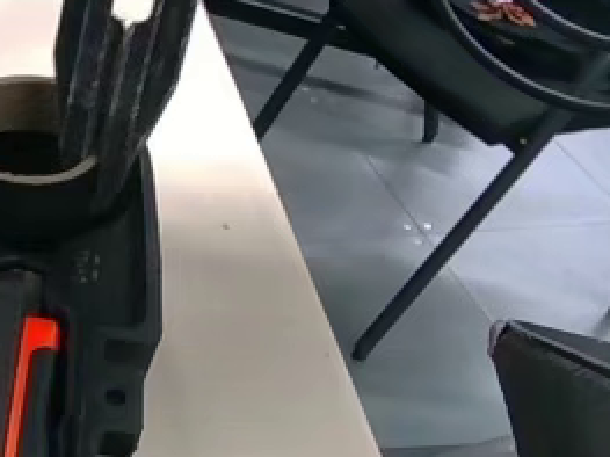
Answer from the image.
Q1. Depth estimate for the spot at pixel (274, 379), please. (Unit: cm) Leave out the unit.
A1. 26.5

Q2. Depth estimate for the spot at pixel (42, 342), please. (Unit: cm) Leave out the unit.
A2. 21.7

Q3. Depth estimate for the spot at pixel (516, 142), please. (Unit: cm) Leave out the unit.
A3. 116.9

Q4. Depth estimate for the spot at pixel (100, 61), please. (Unit: cm) Leave out the unit.
A4. 23.9

Q5. Depth estimate for the spot at pixel (202, 138), please. (Unit: cm) Leave out the unit.
A5. 35.5

